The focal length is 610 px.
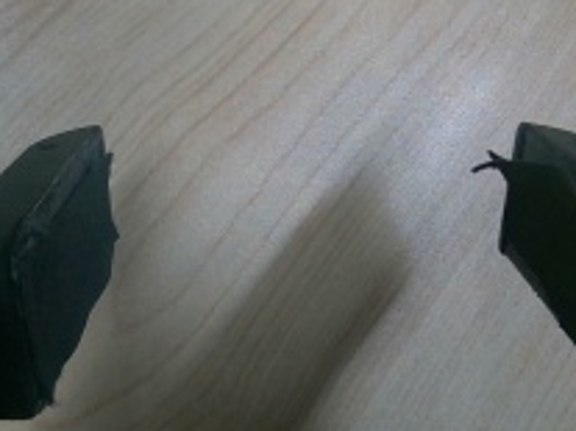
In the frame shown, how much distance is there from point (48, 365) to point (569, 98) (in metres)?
0.122

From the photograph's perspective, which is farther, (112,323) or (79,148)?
(112,323)

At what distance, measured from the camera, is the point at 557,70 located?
138 mm

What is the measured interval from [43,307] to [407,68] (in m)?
0.089

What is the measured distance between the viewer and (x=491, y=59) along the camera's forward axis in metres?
0.134

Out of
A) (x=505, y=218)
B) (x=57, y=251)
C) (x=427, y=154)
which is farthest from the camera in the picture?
(x=427, y=154)

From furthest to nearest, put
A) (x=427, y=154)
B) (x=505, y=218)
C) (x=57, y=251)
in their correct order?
(x=427, y=154) > (x=505, y=218) > (x=57, y=251)

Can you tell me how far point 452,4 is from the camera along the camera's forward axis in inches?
5.22

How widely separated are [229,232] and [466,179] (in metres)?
0.052

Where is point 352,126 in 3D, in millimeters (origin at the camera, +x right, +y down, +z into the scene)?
(13, -19, 125)

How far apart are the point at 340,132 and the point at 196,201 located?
1.30 inches

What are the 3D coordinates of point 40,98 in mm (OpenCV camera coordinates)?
(-46, -22, 110)

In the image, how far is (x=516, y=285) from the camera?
0.431ft

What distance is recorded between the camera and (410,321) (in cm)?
12.5

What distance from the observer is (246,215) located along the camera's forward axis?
0.388ft

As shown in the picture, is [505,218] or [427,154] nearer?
[505,218]

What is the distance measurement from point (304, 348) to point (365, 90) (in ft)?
0.178

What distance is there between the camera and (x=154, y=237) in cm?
11.4

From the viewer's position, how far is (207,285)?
115mm

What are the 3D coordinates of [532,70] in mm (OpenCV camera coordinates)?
(55, -33, 136)

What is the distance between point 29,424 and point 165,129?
0.191 feet

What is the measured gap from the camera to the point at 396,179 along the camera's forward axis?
126 mm

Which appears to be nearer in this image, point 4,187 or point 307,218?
point 4,187
